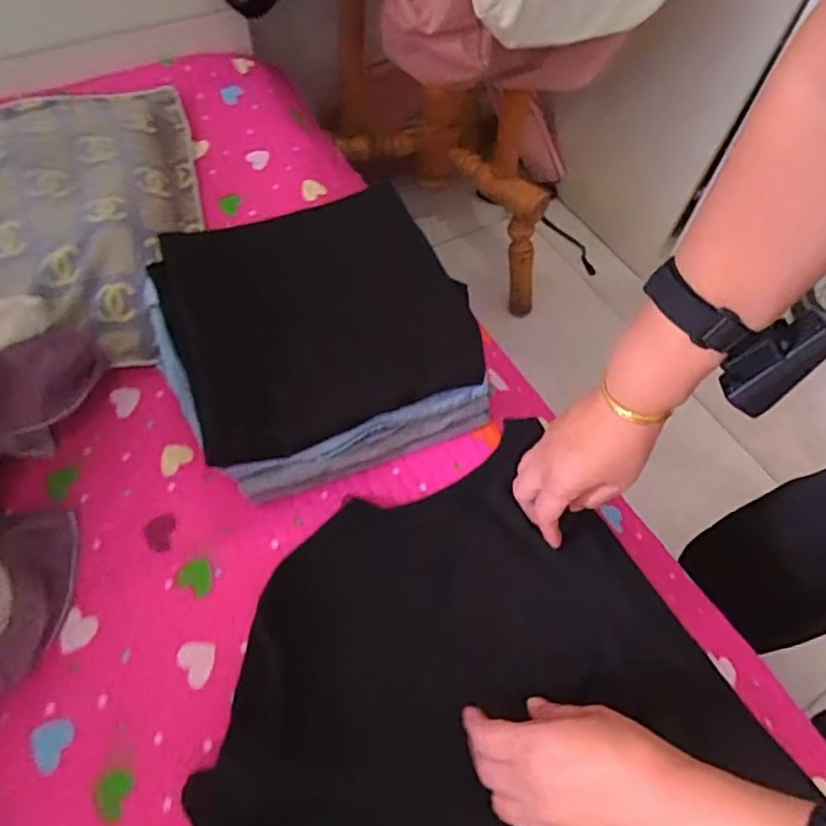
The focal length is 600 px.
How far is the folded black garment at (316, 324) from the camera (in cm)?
52.6
